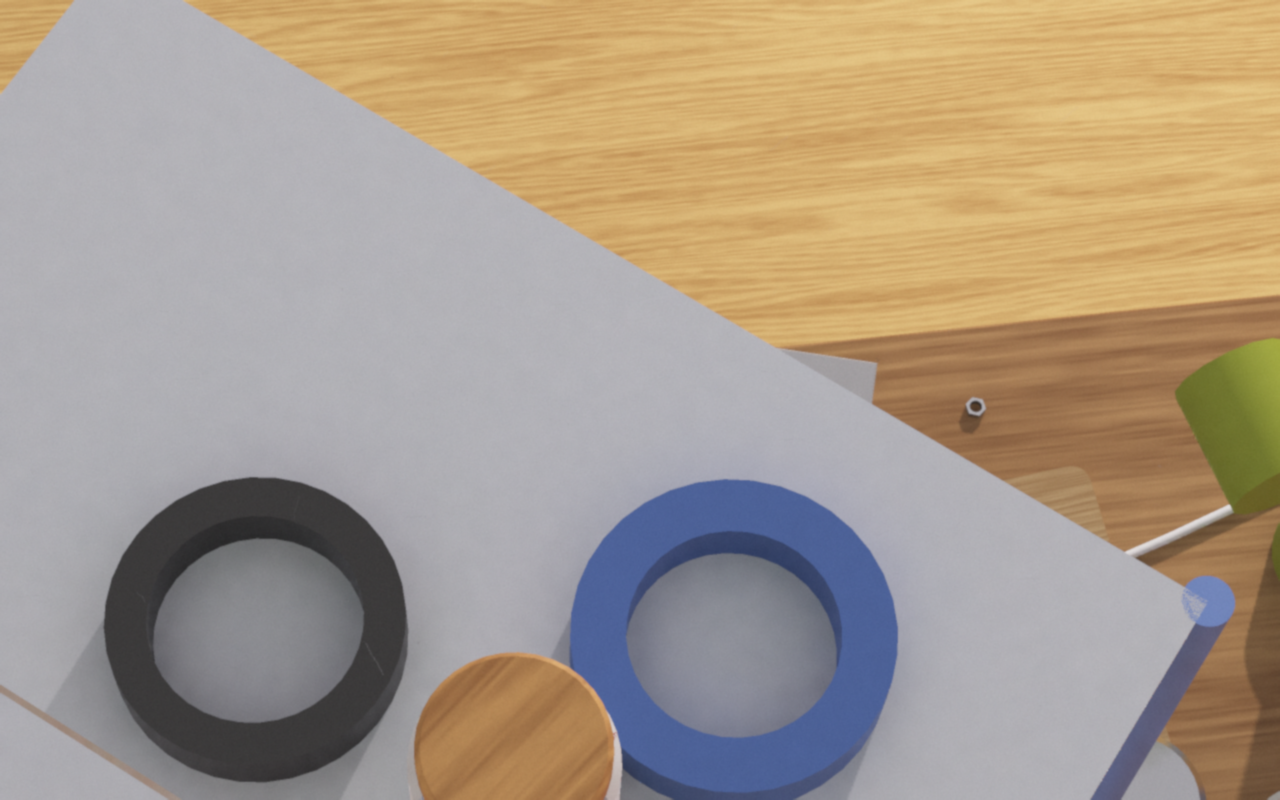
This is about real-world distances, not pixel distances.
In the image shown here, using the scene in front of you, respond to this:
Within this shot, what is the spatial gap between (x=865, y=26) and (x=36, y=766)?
4.793 feet

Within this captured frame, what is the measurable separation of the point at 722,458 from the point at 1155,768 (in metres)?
0.511

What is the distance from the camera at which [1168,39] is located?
2808 millimetres

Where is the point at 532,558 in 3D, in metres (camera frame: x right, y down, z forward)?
(-0.039, 0.057, 1.244)

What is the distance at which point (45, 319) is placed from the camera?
127.3cm

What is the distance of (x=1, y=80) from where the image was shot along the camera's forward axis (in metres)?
2.765

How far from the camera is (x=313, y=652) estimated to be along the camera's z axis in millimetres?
1228

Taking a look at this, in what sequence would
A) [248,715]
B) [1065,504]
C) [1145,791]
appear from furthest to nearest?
[1065,504], [1145,791], [248,715]

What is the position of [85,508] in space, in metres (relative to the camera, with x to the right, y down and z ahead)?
(-0.200, 0.039, 1.246)

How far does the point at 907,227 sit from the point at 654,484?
1.507m

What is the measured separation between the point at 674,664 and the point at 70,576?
21.9 centimetres

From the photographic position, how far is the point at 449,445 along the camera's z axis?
125.9 cm

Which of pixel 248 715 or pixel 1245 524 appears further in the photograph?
pixel 1245 524

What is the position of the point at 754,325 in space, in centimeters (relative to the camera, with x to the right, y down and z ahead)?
(9.0, -5.8, 270.4)

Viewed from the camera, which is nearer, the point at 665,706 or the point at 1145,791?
the point at 665,706

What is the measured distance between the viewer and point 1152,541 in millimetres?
1848

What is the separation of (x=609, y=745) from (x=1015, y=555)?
8.20 inches

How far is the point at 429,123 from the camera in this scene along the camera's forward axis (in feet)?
9.060

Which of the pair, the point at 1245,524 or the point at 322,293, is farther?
the point at 1245,524

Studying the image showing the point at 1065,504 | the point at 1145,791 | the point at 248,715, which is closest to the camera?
the point at 248,715

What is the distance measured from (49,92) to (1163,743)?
0.682m

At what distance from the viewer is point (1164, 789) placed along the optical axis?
1.688 m

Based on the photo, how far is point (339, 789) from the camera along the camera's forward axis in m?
1.210
